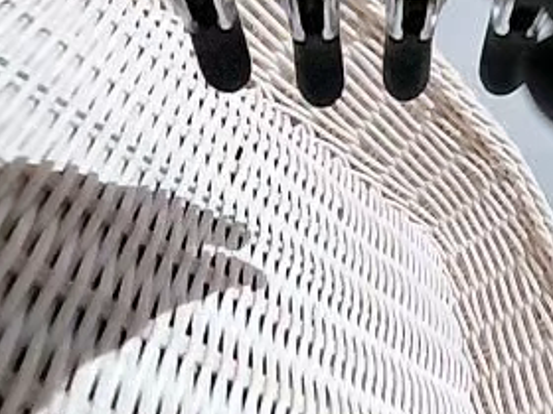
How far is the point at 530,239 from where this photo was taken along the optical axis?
0.298 meters

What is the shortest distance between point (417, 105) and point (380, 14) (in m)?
0.046

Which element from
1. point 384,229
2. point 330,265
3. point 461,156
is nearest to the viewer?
point 330,265

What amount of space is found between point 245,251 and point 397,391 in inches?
3.05

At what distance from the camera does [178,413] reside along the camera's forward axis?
0.152 m

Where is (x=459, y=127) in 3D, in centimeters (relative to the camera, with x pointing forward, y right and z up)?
(30.0, 9.0, 3.9)

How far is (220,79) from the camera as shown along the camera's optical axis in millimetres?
148

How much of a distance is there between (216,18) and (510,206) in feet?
0.742

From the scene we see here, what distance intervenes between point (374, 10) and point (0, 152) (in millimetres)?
171

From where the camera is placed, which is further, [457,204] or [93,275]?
[457,204]

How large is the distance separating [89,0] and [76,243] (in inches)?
3.90

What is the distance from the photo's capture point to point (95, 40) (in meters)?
0.212

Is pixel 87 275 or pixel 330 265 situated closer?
pixel 87 275

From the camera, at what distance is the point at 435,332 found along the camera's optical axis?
26.2 centimetres

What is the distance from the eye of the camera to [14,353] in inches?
5.23

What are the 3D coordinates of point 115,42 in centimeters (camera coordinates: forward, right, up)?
(21.9, -5.3, 5.5)

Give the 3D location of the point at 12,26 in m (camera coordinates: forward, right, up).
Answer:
(0.187, -0.074, 0.050)

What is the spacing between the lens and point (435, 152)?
0.999 feet

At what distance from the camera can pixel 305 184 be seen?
0.257 meters

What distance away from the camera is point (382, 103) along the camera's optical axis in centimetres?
28.9

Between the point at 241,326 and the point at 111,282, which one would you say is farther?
the point at 241,326

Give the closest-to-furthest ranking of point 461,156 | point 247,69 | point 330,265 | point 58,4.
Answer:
point 247,69 → point 58,4 → point 330,265 → point 461,156

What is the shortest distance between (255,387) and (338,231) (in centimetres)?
9.5
